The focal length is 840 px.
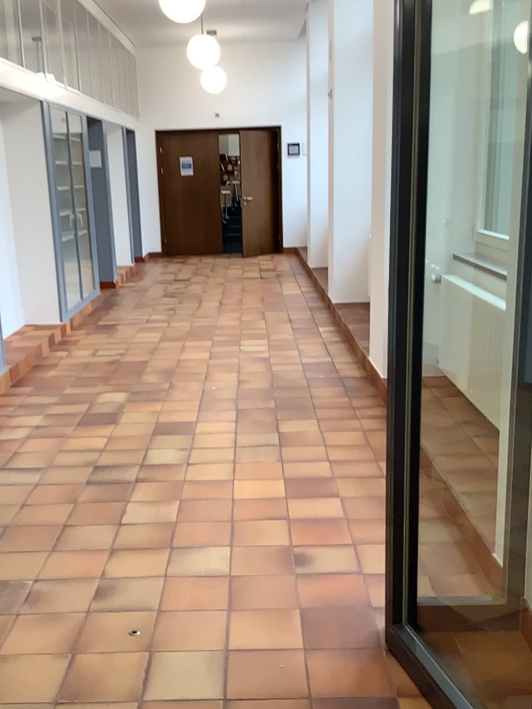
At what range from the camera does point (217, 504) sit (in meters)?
3.87

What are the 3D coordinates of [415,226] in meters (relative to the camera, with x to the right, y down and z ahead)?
(0.44, -0.37, 2.51)

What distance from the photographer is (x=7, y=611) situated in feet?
9.60

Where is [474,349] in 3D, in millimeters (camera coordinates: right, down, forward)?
(1115, -26, 4580)

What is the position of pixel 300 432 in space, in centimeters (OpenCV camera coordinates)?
(20, 45, 488)

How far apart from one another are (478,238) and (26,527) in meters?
2.91

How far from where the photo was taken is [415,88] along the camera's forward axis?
2.49 m

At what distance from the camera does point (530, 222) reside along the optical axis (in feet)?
8.40

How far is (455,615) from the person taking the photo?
2.83 metres

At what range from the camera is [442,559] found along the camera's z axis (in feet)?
10.5

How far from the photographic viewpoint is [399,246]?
2.52 metres

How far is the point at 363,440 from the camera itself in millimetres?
4727

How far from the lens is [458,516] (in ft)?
11.6

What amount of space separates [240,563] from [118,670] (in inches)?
31.9
